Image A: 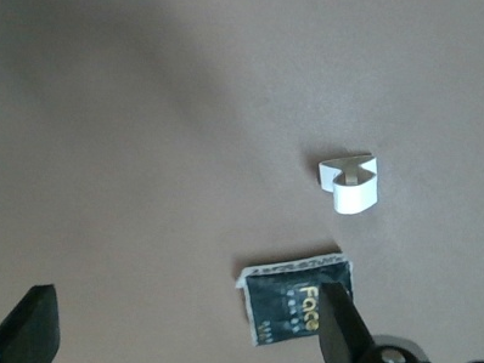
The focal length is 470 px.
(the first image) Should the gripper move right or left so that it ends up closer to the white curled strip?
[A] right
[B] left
[A] right
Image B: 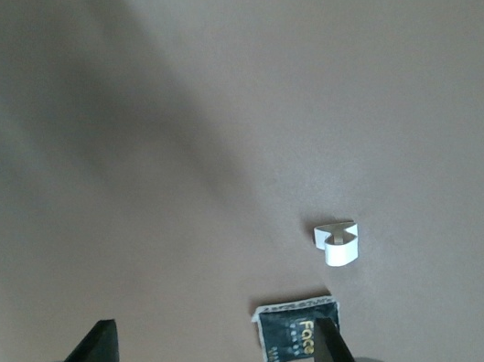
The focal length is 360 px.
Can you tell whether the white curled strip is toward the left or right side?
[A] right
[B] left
[A] right
